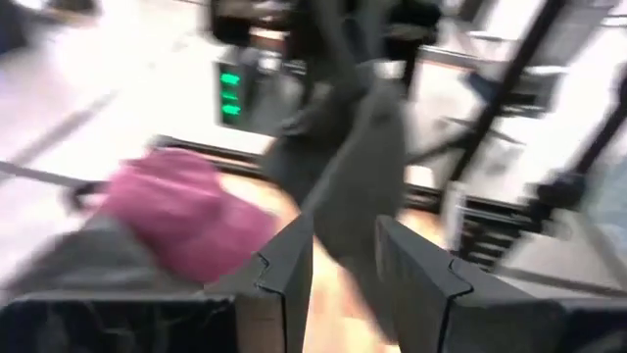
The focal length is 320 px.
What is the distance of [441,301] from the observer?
2.40 inches

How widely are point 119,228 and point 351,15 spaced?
1.042 ft

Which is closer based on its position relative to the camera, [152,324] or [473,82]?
[152,324]

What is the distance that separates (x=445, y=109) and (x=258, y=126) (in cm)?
193.3

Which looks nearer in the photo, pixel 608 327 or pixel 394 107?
pixel 608 327

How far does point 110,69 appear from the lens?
109.49 inches

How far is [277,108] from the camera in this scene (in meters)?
2.357

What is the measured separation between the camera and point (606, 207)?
207.4 centimetres

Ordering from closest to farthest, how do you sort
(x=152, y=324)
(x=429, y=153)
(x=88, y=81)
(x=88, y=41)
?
(x=152, y=324)
(x=429, y=153)
(x=88, y=81)
(x=88, y=41)

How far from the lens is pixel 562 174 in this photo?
711 mm

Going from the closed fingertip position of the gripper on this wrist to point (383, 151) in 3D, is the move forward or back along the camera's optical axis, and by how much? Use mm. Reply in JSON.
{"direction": "forward", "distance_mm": 102}

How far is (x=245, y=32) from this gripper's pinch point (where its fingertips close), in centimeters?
19.4

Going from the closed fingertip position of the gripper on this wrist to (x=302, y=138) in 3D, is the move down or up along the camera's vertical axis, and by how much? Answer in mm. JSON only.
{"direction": "up", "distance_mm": 50}

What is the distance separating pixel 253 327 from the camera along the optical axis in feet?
0.130

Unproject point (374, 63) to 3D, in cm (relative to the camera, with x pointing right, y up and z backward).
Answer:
(4.1, 8.0, -21.9)

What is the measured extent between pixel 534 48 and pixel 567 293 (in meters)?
1.804

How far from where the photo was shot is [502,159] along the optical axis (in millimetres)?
2557

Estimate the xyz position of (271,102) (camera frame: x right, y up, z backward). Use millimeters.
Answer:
(-331, 581, -2404)

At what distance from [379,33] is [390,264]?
0.635ft

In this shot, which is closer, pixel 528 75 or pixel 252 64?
pixel 528 75

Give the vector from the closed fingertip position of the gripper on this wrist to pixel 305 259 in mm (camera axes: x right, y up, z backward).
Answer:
(-13, -1, 29)

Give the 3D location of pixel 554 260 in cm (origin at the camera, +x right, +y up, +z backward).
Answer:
(145.6, -49.3, -190.6)

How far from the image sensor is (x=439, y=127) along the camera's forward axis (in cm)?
281.3

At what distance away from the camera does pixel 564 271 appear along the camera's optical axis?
1.857 meters

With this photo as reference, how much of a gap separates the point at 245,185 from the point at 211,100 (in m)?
2.105

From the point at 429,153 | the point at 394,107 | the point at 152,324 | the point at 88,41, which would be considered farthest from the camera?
the point at 88,41
